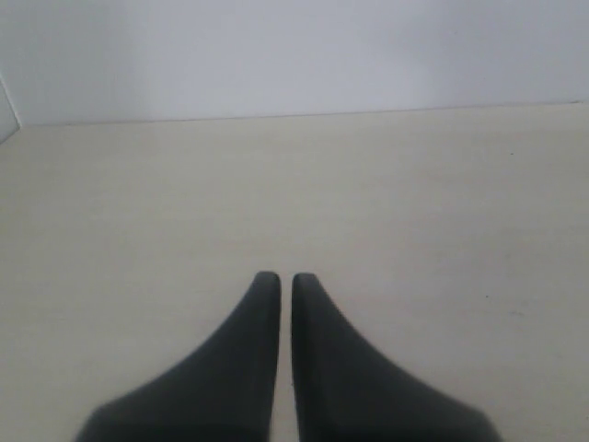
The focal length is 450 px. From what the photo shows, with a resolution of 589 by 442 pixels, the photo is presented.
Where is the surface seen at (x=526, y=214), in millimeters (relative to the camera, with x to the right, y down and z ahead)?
(221, 13, 431)

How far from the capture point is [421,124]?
60.5cm

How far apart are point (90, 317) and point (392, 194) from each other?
30.2 centimetres

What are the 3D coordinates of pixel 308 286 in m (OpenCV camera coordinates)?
(0.004, 0.020, 0.106)

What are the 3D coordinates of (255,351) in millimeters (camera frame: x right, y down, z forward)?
(-6, 25, 77)

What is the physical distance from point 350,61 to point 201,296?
0.379 meters

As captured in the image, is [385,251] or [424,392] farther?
[385,251]

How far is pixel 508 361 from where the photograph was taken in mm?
301

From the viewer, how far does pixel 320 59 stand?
1.955 ft

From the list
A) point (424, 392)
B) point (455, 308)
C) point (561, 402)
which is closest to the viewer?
point (424, 392)

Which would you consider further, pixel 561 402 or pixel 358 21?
pixel 358 21

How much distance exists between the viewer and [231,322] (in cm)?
8.6

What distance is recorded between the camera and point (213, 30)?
575 millimetres

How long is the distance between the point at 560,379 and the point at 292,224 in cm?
24.5

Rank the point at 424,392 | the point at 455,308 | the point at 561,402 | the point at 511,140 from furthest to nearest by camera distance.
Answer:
the point at 511,140, the point at 455,308, the point at 561,402, the point at 424,392

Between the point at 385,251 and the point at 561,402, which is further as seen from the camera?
the point at 385,251

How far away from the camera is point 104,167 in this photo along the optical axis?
22.11 inches

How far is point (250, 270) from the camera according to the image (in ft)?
1.280

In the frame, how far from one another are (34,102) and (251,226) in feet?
1.339

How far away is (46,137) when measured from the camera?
0.646 m

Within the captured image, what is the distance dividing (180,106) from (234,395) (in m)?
0.617

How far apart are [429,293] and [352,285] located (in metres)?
0.059

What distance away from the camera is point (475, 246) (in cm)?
39.7
